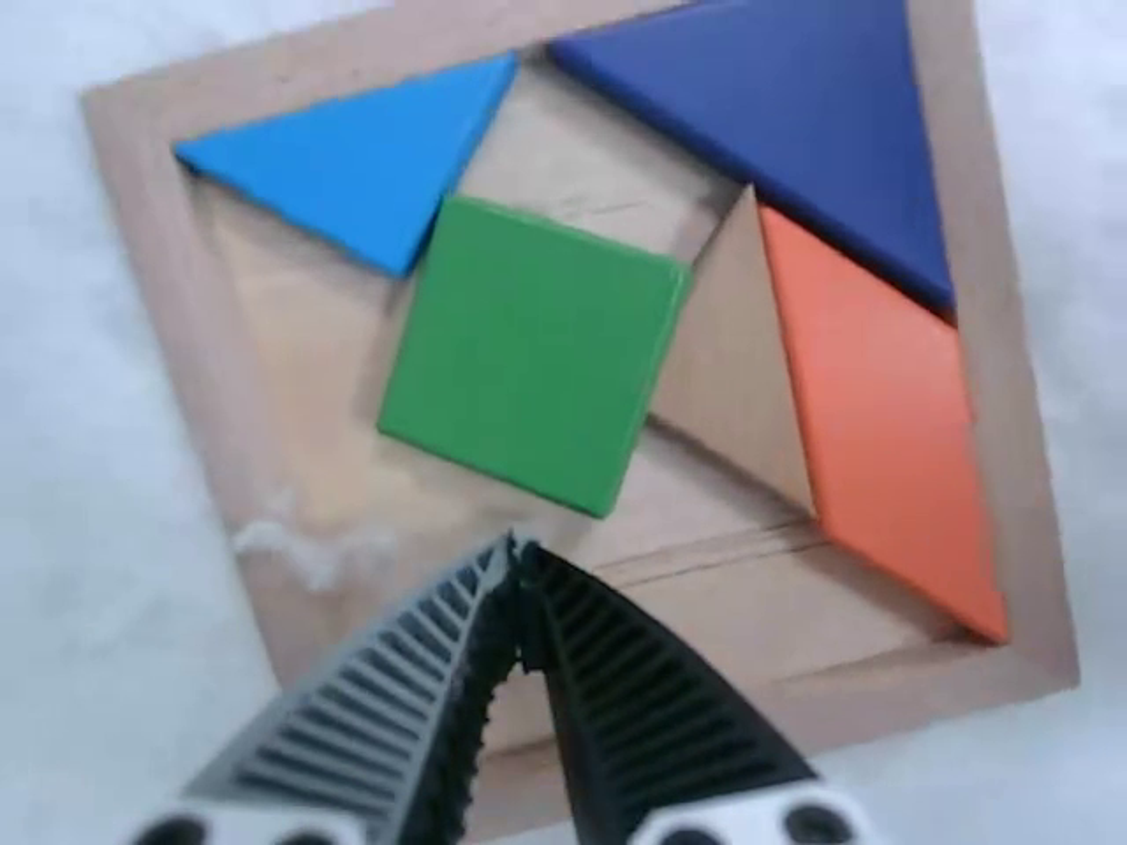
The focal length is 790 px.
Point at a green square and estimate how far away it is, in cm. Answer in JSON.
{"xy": [530, 354], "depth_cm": 11.3}
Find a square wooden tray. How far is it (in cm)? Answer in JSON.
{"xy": [185, 354], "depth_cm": 11.5}
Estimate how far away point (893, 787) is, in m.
0.13
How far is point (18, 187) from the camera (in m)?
0.12
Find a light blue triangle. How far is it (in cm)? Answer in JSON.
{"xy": [361, 159], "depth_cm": 10.8}
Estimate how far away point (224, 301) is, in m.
0.12
